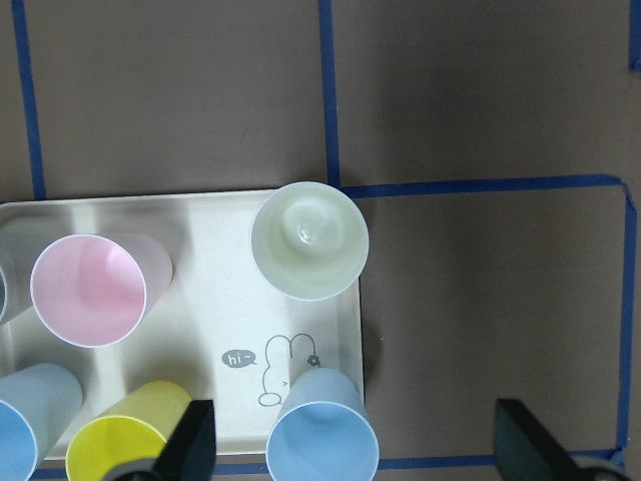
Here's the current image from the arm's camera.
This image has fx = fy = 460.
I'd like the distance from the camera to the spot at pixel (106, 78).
0.365 m
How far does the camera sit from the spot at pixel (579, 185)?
0.374 m
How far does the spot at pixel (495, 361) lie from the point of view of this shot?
0.394 m
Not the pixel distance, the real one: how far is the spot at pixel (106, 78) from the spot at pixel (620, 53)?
0.402 m
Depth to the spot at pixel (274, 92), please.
0.366 m
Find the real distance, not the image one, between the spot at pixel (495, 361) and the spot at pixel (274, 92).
0.287 m
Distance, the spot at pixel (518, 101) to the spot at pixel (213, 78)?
0.240 m
